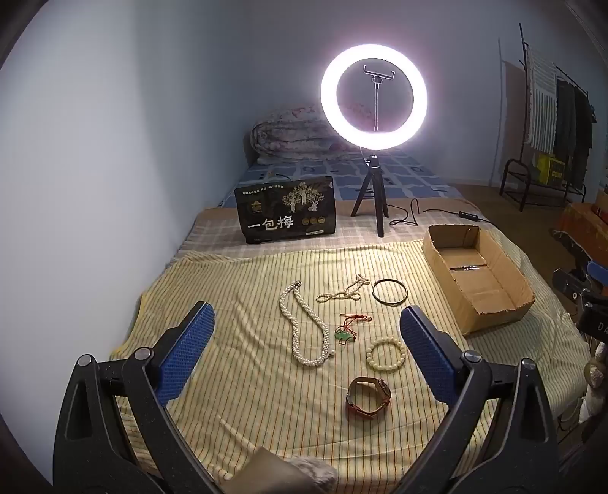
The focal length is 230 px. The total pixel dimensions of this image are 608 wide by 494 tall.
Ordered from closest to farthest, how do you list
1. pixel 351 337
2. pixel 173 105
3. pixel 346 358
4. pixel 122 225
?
1. pixel 346 358
2. pixel 351 337
3. pixel 122 225
4. pixel 173 105

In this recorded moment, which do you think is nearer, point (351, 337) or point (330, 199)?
point (351, 337)

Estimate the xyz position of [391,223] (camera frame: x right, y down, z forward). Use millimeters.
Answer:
(248, -47, 633)

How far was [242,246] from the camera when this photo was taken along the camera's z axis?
57.9 cm

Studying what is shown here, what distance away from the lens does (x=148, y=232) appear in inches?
18.13

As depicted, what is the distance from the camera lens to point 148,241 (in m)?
0.46

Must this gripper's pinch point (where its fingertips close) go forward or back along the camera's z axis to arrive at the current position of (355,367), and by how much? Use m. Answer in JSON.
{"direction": "forward", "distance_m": 0.171}

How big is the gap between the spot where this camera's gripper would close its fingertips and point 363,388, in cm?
23.6

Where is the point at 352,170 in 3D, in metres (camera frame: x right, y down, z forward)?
(0.239, -0.345, 1.114)

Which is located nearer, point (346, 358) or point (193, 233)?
point (346, 358)

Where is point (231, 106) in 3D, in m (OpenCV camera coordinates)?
(-0.365, -0.670, 1.003)

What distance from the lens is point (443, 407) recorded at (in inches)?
8.57

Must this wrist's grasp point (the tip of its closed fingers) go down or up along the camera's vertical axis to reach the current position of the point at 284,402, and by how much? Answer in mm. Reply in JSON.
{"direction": "down", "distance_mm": 186}

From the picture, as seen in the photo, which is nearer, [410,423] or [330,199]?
[410,423]

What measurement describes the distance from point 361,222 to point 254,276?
0.34 meters

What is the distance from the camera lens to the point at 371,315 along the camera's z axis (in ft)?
1.23

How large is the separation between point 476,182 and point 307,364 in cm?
237.0

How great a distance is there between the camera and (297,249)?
558 mm

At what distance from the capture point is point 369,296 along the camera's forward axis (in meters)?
0.41

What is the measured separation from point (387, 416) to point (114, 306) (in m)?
0.49

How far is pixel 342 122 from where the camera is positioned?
1.565ft

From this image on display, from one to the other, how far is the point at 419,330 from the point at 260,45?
1.79m

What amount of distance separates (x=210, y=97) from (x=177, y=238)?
0.58 meters

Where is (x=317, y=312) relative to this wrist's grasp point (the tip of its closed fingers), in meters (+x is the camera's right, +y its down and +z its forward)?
(0.023, 0.092, 0.265)

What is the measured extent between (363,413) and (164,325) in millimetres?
370

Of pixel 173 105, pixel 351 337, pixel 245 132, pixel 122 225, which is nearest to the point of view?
pixel 351 337

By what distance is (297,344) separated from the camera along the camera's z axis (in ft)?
1.11
